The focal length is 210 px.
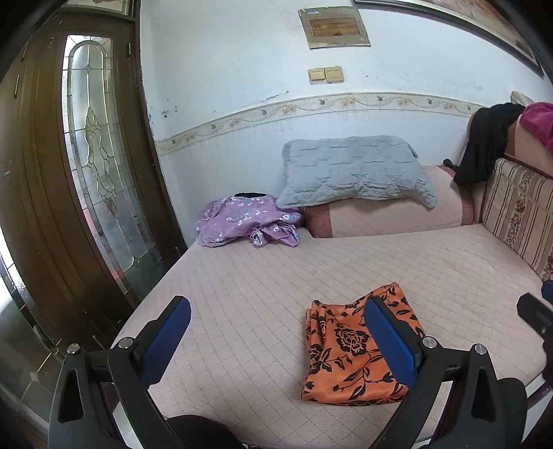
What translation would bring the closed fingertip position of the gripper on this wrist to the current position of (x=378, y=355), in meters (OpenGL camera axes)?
(0.173, -0.165, -0.156)

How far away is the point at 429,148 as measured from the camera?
0.849m

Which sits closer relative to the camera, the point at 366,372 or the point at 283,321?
the point at 366,372

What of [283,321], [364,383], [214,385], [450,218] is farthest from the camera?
[450,218]

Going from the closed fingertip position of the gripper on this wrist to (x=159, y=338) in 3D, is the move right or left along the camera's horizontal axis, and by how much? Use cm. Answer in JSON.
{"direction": "left", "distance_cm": 5.1}

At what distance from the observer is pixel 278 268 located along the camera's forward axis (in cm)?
68.5

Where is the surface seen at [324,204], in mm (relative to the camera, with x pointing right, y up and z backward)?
(194, 133, -823)

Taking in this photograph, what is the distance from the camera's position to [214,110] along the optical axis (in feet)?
3.263

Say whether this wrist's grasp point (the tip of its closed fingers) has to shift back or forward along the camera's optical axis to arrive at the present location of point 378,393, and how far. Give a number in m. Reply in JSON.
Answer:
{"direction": "forward", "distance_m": 0.093}

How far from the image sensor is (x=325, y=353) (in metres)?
0.292

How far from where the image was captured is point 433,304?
40.6cm

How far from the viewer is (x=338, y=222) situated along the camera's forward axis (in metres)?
0.823

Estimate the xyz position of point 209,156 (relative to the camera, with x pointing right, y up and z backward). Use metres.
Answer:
(-0.390, 0.473, -1.135)

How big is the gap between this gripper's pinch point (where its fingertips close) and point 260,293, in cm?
47.6

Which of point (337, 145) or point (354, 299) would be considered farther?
point (337, 145)

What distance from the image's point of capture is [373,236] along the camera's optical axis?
2.489 ft

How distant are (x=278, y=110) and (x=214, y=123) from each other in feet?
1.217

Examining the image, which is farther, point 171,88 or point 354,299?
point 171,88

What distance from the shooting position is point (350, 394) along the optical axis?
0.232m

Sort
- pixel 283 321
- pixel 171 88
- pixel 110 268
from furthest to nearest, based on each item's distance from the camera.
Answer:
pixel 171 88 > pixel 110 268 > pixel 283 321

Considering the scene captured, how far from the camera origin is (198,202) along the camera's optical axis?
129.7 centimetres

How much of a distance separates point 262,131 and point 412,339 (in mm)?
1130

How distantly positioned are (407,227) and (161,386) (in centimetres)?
97.6

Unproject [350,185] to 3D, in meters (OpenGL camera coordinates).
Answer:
(0.271, 0.188, -0.719)

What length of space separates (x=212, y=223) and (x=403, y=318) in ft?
2.869

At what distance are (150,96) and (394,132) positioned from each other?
1448mm

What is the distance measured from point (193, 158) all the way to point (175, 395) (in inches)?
47.51
